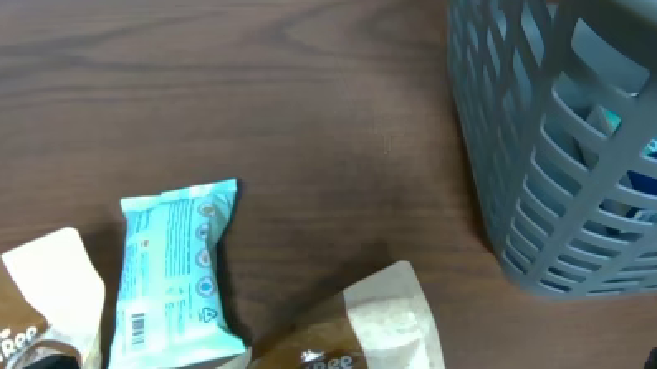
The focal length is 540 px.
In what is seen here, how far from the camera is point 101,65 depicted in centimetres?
48.8

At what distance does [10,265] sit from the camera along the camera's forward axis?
0.32 metres

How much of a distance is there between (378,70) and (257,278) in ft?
0.68

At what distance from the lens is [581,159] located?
0.683 feet

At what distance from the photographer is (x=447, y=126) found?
0.43 m

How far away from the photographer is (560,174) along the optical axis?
21.5 centimetres

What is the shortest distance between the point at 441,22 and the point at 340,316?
0.973 feet

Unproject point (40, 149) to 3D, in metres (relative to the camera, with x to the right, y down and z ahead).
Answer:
(-0.237, -0.028, 0.445)

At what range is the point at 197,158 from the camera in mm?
428

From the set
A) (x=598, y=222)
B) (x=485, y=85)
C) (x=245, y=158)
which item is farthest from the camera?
(x=245, y=158)

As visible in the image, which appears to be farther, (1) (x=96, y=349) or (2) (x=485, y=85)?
(1) (x=96, y=349)

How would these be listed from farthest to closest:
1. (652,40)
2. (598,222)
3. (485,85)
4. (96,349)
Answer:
(96,349) → (485,85) → (598,222) → (652,40)

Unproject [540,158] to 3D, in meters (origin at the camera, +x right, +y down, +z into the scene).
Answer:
(0.085, -0.011, 0.215)

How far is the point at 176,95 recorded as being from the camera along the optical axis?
463 mm

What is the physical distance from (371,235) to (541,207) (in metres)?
0.17

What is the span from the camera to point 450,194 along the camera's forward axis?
39.5 cm

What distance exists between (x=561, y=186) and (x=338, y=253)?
0.19 m

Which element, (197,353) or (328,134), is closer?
(197,353)

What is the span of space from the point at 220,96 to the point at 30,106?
0.17 m

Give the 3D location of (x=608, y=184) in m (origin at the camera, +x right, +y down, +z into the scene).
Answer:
(0.097, 0.000, 0.185)

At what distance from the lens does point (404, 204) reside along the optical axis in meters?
0.39

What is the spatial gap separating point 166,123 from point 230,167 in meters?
0.07

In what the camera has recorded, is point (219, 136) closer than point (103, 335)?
No
